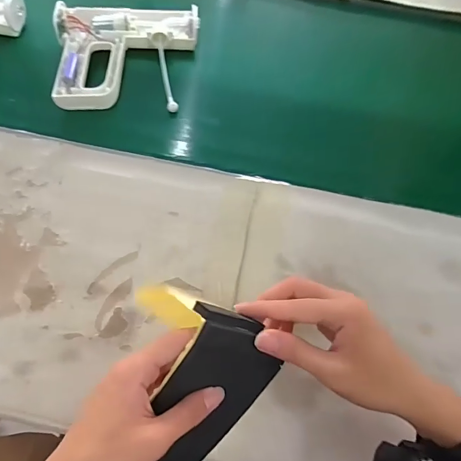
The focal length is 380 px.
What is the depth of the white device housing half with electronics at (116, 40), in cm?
56.9
